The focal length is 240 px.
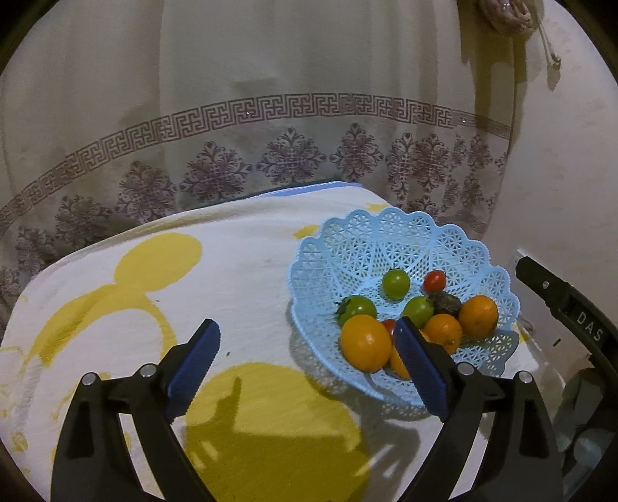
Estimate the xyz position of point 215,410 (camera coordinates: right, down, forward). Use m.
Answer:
(-0.074, 0.127, 0.153)

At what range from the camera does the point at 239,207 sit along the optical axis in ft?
1.20

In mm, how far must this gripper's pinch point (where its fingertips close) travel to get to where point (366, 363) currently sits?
63

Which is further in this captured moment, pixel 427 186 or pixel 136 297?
pixel 427 186

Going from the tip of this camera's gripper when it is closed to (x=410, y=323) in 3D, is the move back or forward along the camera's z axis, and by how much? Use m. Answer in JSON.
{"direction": "back", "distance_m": 0.029}

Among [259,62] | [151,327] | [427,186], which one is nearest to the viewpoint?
[151,327]

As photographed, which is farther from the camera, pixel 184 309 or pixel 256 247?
pixel 256 247

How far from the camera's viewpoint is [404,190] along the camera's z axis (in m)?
0.47

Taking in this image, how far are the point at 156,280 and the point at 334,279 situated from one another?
225 mm

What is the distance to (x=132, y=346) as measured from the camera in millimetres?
189

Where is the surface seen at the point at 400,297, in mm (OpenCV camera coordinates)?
(94, 43, 222)

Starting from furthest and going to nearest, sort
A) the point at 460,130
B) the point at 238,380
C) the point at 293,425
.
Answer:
the point at 460,130 > the point at 238,380 > the point at 293,425

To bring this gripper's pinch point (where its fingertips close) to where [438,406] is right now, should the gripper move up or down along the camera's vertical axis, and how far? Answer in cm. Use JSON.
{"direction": "down", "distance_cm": 1.8}

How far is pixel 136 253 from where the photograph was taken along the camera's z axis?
30.8 cm

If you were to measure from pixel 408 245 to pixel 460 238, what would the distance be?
65 millimetres

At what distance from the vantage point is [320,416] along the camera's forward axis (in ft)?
0.49

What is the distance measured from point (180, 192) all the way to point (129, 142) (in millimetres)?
152

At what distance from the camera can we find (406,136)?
1.306ft

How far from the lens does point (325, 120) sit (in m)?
0.43

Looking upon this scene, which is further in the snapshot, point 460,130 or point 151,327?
point 460,130

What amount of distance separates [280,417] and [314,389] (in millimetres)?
35

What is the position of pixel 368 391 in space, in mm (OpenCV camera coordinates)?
(36, 80, 120)

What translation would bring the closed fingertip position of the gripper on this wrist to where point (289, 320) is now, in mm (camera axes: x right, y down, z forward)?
(-16, 27, 88)

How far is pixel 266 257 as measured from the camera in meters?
0.29

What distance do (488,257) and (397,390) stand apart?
0.17 m

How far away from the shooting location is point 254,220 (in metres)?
0.35

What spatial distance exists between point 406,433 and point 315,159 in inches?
19.32
